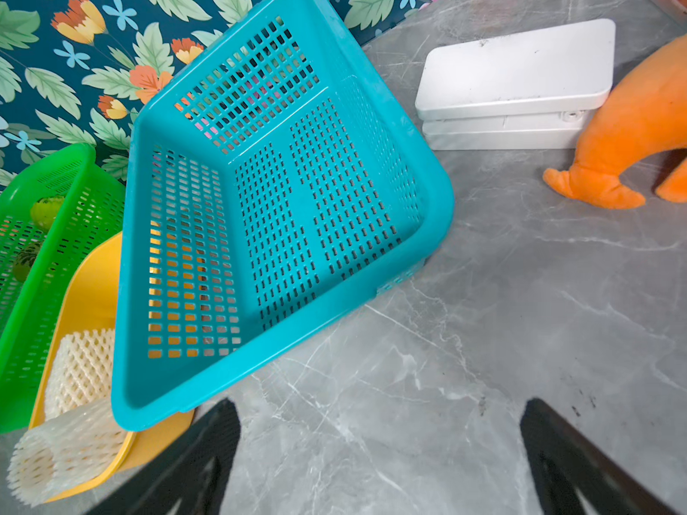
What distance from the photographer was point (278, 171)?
37.9 cm

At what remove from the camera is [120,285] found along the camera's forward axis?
25.8 centimetres

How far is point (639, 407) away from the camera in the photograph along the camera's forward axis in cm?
15.8

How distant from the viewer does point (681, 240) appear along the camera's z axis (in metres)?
0.170

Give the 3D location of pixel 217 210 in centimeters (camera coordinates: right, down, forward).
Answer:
(-15.3, -5.5, 37.6)

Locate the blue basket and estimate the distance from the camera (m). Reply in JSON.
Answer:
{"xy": [436, 210], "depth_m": 0.151}

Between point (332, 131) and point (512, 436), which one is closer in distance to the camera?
point (512, 436)

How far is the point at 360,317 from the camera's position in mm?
267

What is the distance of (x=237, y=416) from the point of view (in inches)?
4.03

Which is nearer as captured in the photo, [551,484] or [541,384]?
[551,484]

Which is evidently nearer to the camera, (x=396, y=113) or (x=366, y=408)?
(x=396, y=113)

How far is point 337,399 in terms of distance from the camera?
25.2 centimetres

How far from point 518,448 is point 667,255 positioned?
156 millimetres

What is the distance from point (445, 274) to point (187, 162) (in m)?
0.340

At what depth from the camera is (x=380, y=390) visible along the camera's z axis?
0.778 feet

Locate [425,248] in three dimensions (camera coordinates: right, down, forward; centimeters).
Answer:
(4.4, -0.5, 14.9)

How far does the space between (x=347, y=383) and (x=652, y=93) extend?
28.7 cm

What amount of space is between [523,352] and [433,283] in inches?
3.21
